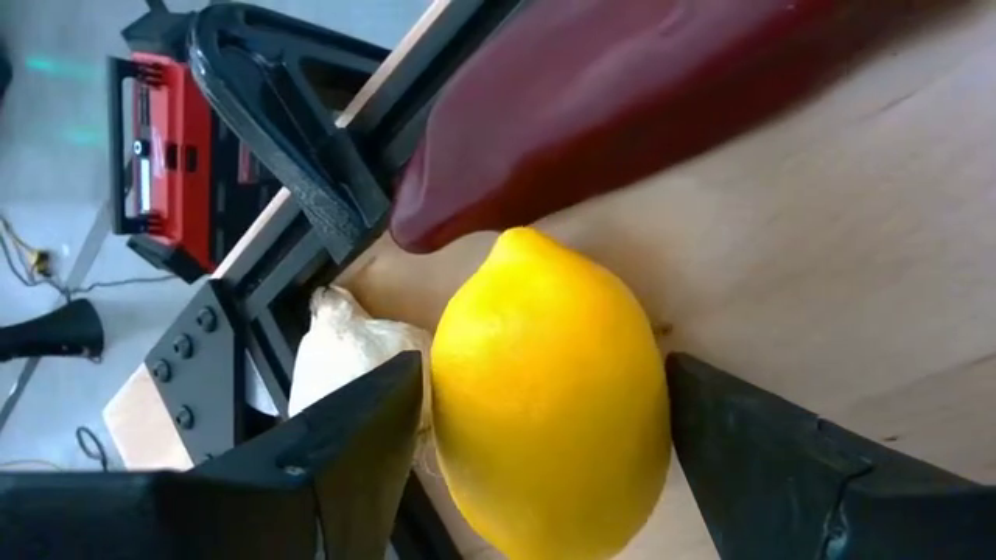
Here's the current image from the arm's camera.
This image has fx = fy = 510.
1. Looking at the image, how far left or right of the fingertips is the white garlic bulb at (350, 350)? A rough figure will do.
About 2in left, I think.
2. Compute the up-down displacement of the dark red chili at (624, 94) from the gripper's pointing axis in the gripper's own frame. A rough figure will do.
You need 2in up.
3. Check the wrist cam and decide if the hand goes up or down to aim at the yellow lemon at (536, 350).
Needs to go up.
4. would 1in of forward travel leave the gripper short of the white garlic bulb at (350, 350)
No
